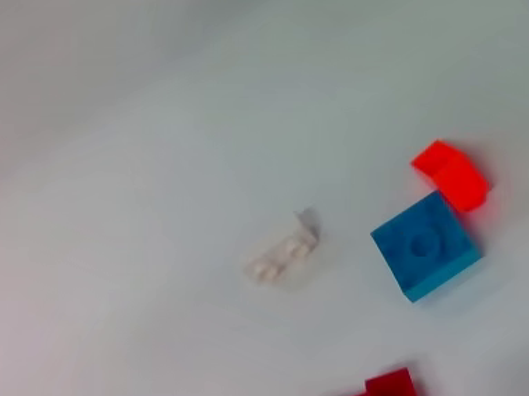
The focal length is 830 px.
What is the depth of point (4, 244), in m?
0.423
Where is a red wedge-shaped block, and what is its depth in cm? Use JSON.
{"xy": [453, 174], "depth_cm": 32.7}
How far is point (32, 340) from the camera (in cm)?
38.2
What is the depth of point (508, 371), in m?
0.292
